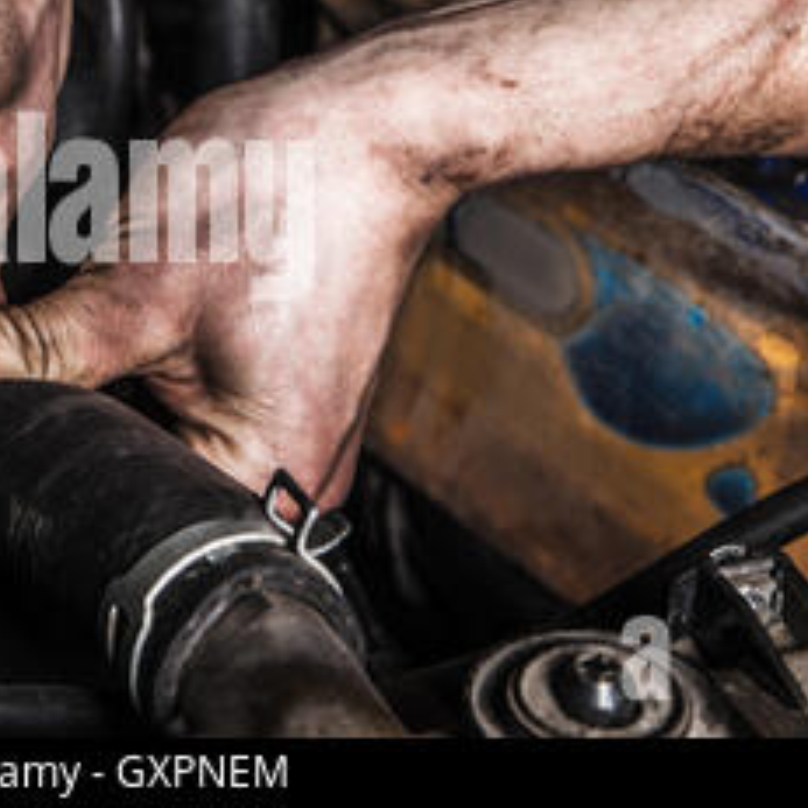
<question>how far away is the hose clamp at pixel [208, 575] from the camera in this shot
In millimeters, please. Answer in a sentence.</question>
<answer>From where the picture was taken, the hose clamp at pixel [208, 575] is about 522 millimeters away.</answer>
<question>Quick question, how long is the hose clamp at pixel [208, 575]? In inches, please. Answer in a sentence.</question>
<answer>The actual length of the hose clamp at pixel [208, 575] is close to 2.2 inches.</answer>
